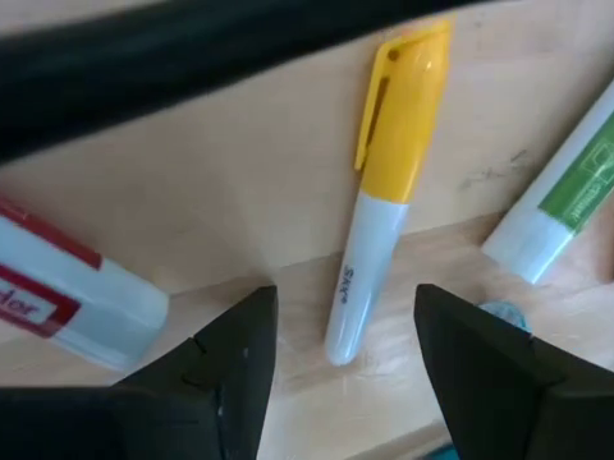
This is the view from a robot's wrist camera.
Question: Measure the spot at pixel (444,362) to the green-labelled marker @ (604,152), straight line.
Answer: 6.9 centimeters

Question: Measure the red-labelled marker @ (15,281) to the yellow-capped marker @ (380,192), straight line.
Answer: 7.4 centimeters

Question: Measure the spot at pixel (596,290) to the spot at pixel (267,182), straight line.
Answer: 14.5 centimeters

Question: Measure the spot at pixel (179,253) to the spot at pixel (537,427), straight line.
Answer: 7.4 centimeters

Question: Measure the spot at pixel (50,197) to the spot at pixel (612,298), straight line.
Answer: 19.9 centimeters

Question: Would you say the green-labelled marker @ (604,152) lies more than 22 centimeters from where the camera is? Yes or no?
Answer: no

